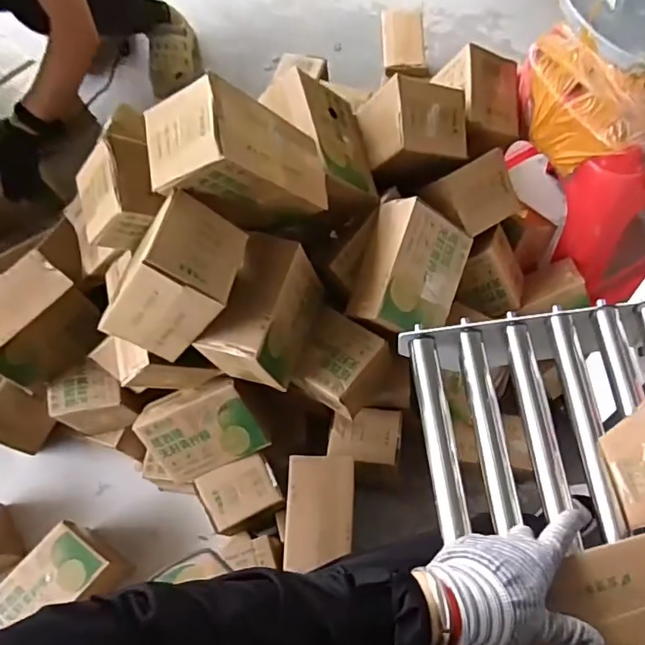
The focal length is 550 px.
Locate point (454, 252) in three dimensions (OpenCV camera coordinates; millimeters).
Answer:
(206, -100, 862)

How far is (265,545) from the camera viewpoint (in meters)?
0.823

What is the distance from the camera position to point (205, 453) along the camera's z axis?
917 millimetres

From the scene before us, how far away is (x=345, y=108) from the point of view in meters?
0.956

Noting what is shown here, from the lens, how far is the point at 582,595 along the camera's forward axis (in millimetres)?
349

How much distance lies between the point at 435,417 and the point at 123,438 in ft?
2.317

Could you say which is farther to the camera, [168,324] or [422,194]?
[422,194]

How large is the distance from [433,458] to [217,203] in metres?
0.444

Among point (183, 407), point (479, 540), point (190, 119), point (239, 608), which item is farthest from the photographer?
point (183, 407)

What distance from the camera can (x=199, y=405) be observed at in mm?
905

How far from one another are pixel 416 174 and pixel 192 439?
0.544 m

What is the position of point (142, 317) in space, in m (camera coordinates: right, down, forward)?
(-0.215, 0.005, 0.746)

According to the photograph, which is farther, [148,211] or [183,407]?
[183,407]

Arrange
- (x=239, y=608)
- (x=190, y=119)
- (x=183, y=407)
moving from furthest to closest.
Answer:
(x=183, y=407) → (x=190, y=119) → (x=239, y=608)

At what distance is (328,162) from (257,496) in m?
0.522

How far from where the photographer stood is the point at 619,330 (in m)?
0.588

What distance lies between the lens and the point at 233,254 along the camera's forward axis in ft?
2.433

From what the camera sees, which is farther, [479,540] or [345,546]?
[345,546]

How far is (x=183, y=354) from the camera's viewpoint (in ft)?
2.670

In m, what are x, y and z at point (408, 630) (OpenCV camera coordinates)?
(0.049, 0.182, 0.292)

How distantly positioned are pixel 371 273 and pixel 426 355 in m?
0.286

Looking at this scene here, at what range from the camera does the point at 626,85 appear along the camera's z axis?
0.842 m

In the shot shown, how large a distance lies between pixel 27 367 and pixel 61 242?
0.730 feet
